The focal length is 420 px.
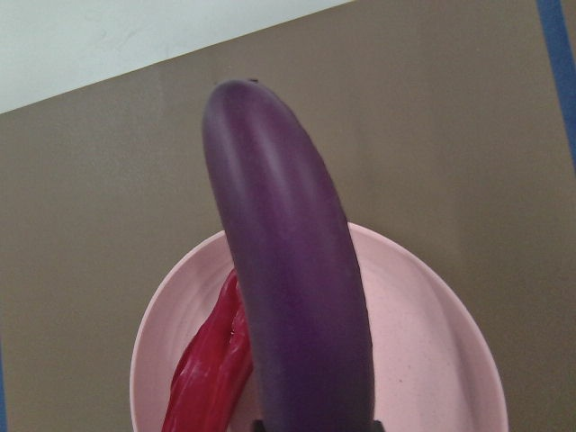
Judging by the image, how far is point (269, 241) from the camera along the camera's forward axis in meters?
0.096

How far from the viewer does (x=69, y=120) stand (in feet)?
1.022

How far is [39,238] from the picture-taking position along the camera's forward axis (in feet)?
1.036

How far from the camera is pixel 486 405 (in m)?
0.194

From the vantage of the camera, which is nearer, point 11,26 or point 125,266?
point 125,266

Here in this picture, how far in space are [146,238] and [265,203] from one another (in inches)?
8.29

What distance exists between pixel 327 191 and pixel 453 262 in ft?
0.485

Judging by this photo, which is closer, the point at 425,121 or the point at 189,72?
the point at 425,121

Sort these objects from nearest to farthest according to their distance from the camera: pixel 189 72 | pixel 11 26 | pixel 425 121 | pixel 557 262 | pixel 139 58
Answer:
pixel 557 262 → pixel 425 121 → pixel 189 72 → pixel 139 58 → pixel 11 26

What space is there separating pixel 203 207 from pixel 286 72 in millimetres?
100

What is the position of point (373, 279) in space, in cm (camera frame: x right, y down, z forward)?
(4.7, 3.4, 23.0)

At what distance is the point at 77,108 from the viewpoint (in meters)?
0.310

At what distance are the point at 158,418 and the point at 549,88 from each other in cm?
28.3

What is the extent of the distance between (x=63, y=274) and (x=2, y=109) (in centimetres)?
27.6

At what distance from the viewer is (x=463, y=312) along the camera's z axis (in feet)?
0.631

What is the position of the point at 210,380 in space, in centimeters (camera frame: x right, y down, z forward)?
(-4.2, 8.7, 22.4)

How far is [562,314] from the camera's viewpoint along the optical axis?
8.08 inches

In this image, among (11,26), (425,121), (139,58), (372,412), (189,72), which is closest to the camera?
(372,412)

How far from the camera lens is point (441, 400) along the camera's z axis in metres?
0.215

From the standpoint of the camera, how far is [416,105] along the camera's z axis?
0.232 metres

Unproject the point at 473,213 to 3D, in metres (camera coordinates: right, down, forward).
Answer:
(0.098, -0.002, 0.220)

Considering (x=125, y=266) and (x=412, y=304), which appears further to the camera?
(x=125, y=266)

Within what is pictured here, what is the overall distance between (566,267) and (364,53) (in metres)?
0.157
